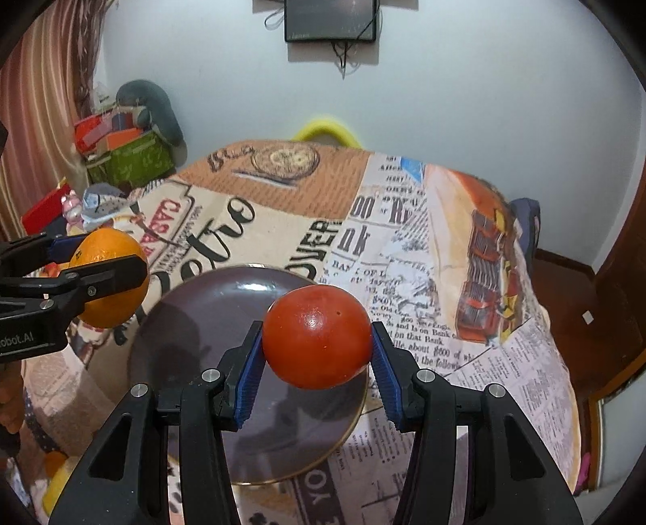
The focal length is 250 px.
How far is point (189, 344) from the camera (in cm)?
18.8
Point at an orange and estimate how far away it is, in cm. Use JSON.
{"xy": [106, 243], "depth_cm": 10.5}
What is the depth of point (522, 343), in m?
0.18
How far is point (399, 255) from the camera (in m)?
0.28
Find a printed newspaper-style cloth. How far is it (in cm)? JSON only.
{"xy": [420, 241], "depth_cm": 28.7}
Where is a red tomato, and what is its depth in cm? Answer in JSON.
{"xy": [317, 330], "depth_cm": 9.4}
